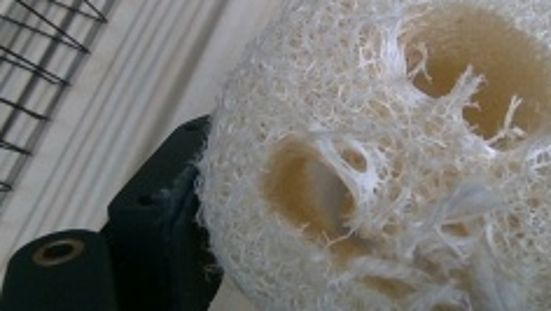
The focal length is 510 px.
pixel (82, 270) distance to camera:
6.7 centimeters
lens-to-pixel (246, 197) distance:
6.9 centimeters
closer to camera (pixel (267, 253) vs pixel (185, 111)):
pixel (267, 253)
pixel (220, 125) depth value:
7.2 centimeters
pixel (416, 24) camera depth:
7.0 centimeters
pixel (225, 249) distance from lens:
7.1 centimeters
